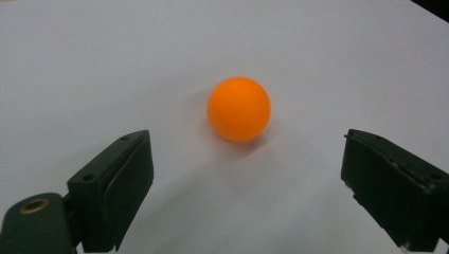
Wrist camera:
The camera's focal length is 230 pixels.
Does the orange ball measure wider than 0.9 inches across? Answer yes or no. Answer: Yes
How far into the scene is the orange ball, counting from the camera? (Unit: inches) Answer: About 5.1 inches
